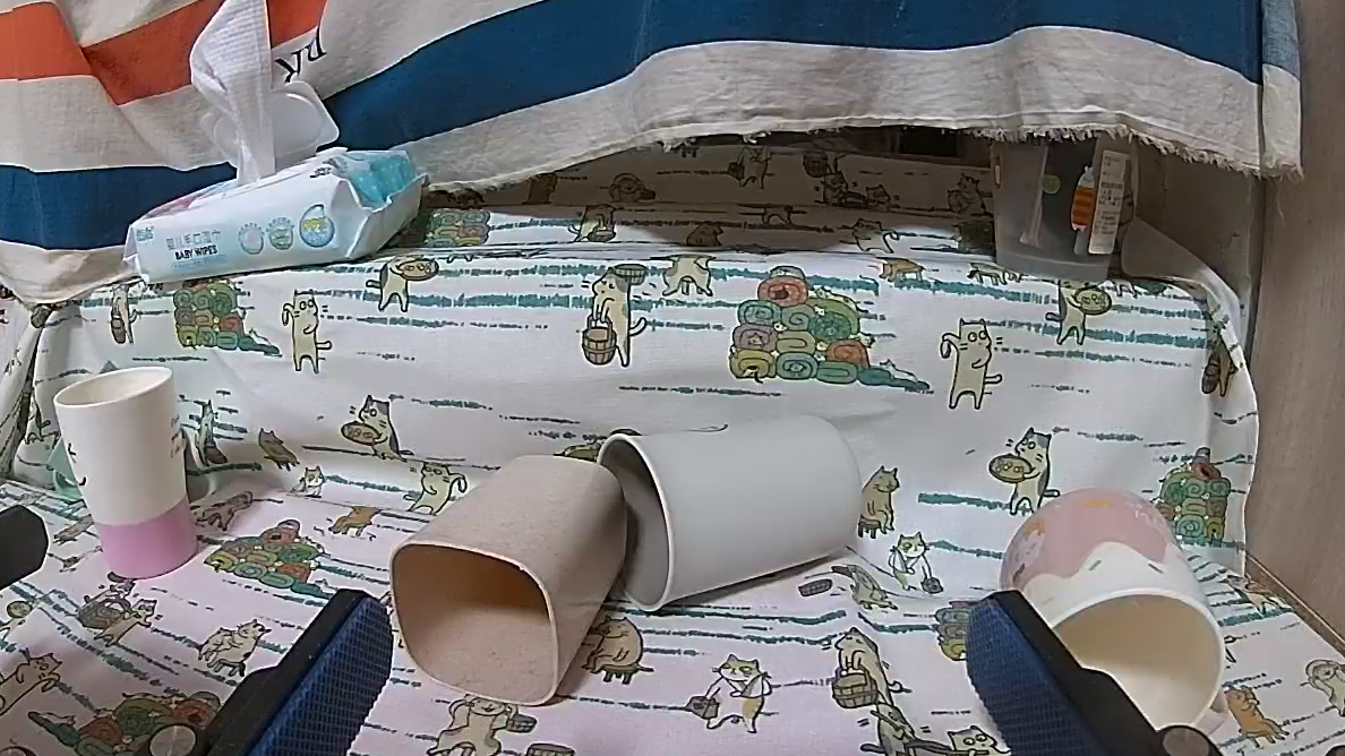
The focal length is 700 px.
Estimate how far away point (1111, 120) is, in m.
0.26
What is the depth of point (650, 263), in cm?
37.1
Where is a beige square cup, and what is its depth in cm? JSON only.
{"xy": [500, 587], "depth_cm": 29.6}
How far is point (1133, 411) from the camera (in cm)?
36.0
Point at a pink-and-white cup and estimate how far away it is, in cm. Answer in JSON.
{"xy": [1098, 561], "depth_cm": 19.8}
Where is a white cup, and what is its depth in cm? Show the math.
Position in the image: (734, 506)
Edges: (721, 430), (751, 578)
Span in pixels = √((751 - 721)² + (578 - 430)²) = 151 px
Actual span ≈ 6.8 cm
Depth = focal length × actual span / span in pixels = 700 × 6.8 / 151 = 31.5 cm
